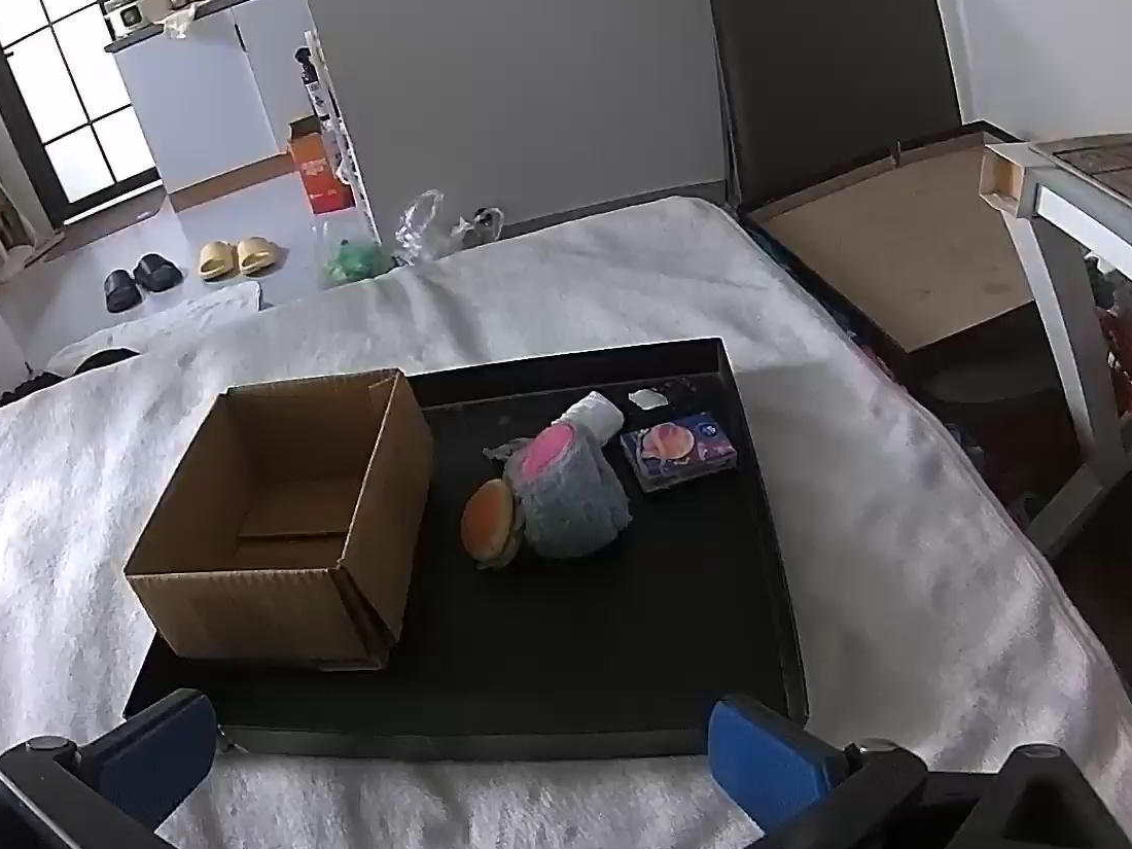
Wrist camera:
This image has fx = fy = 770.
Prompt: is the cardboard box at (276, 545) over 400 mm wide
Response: no

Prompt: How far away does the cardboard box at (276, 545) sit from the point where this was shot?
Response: I'd say 555 mm.

